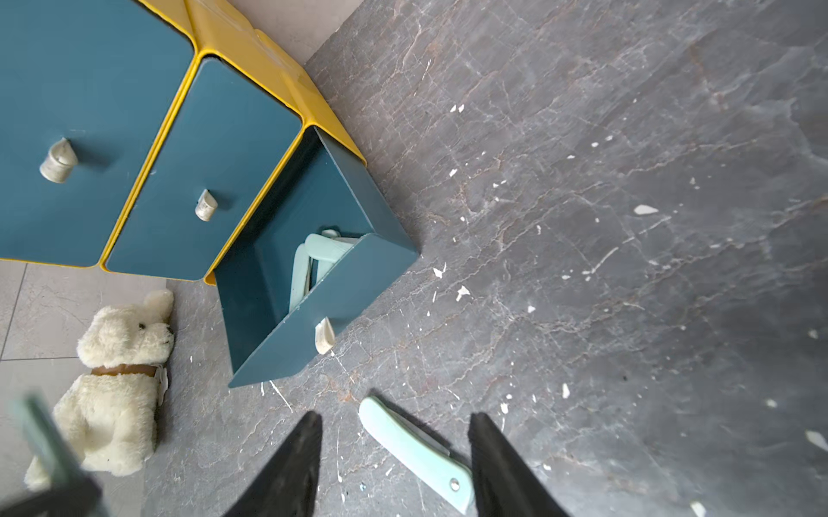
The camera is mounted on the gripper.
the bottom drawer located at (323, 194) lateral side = left
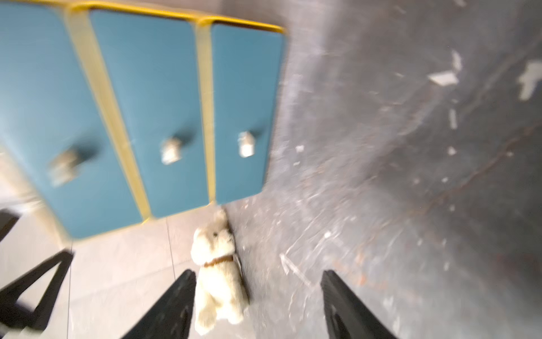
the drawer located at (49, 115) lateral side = left
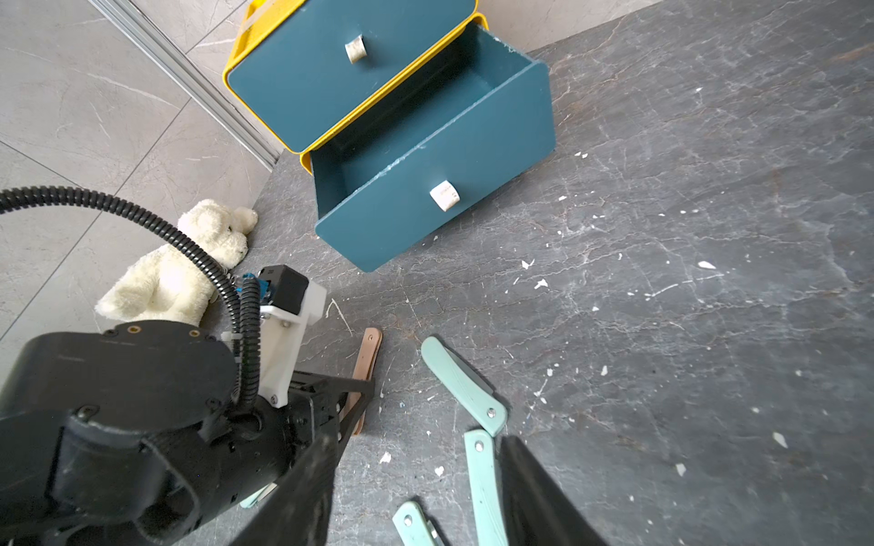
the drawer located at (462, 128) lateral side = right
